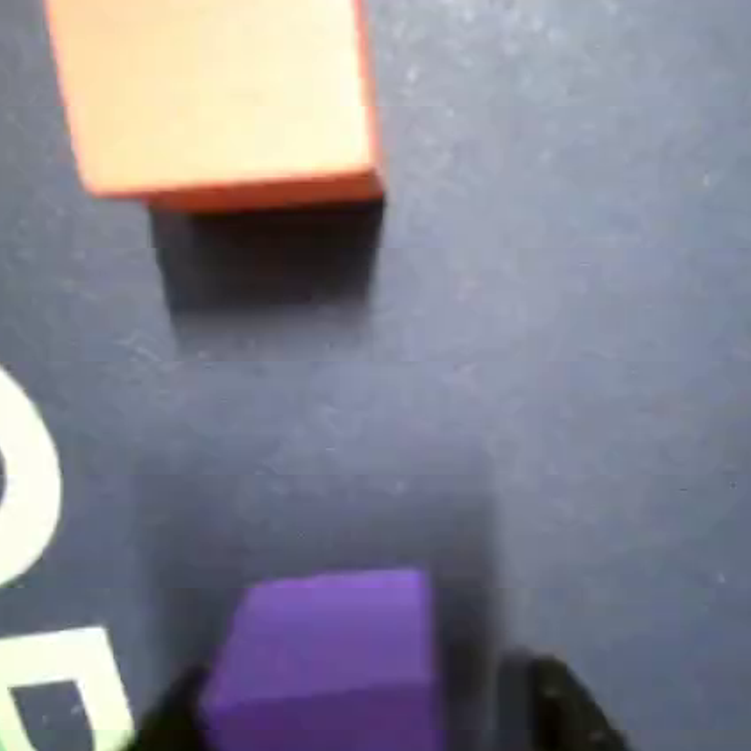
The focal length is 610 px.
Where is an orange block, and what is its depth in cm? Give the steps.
Location: (211, 100)
Opposite edges: (66, 101), (372, 101)
Span in the image = 372 - 66 = 306 px
Actual span ≈ 2.7 cm
Distance from the camera = focal length × actual span / span in the image = 610 × 2.7 / 306 = 5.4 cm
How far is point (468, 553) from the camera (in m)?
0.096
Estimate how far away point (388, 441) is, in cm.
9.0
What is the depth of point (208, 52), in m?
0.054
